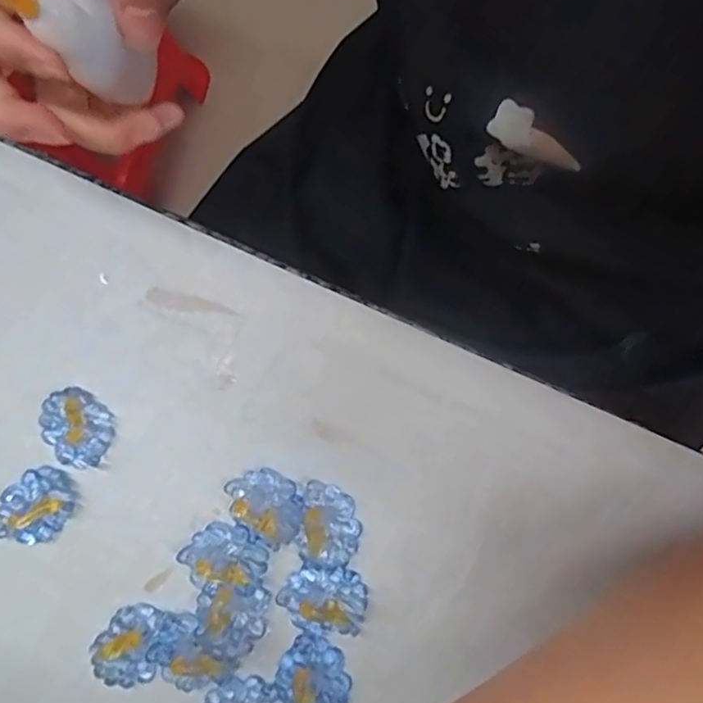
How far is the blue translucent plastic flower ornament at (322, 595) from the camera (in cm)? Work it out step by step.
Edges: (275, 600), (368, 600)
Actual span ≈ 4.0 cm
Span in pixels = 368 − 275 = 93 px
Focal length ≈ 610 px
Depth = focal length × actual span / span in pixels = 610 × 4.0 / 93 = 26.2 cm
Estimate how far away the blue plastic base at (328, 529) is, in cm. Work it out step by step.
Edges: (327, 483), (328, 568)
Actual span ≈ 3.7 cm
Span in pixels = √((328 − 327)² + (568 − 483)²) = 85 px
Depth = focal length × actual span / span in pixels = 610 × 3.7 / 85 = 26.6 cm
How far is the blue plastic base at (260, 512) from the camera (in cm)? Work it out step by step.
Edges: (229, 481), (298, 532)
Actual span ≈ 3.8 cm
Span in pixels = √((298 − 229)² + (532 − 481)²) = 86 px
Depth = focal length × actual span / span in pixels = 610 × 3.8 / 86 = 27.0 cm
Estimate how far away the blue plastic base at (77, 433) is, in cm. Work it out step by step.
Edges: (77, 386), (77, 469)
Actual span ≈ 3.7 cm
Span in pixels = 469 − 386 = 83 px
Depth = focal length × actual span / span in pixels = 610 × 3.7 / 83 = 27.2 cm
